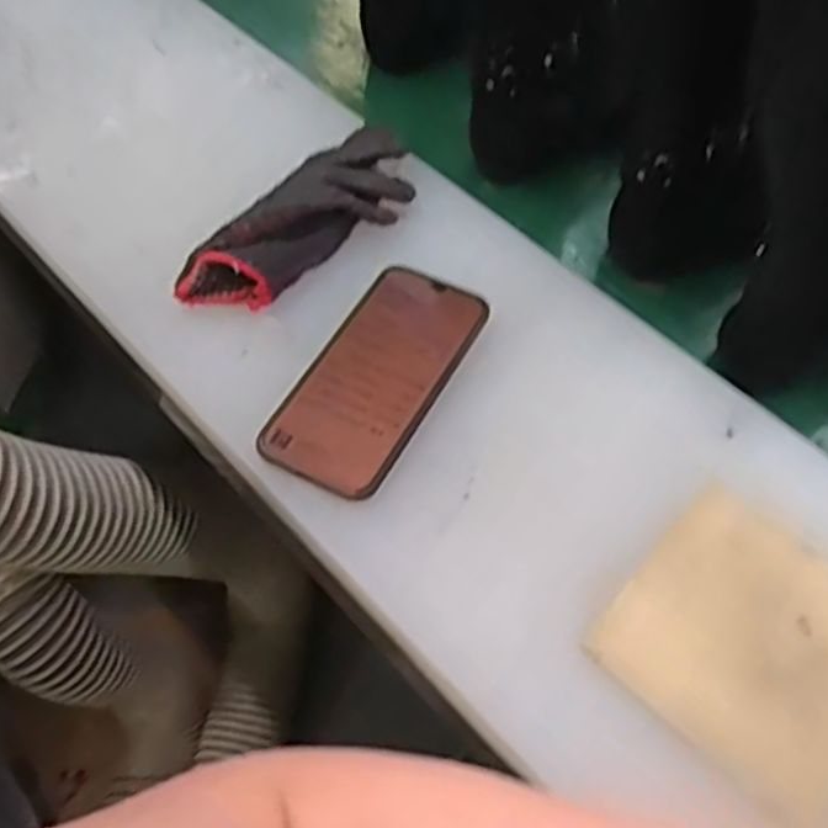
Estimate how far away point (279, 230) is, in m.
0.575
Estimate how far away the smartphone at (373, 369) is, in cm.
52.4
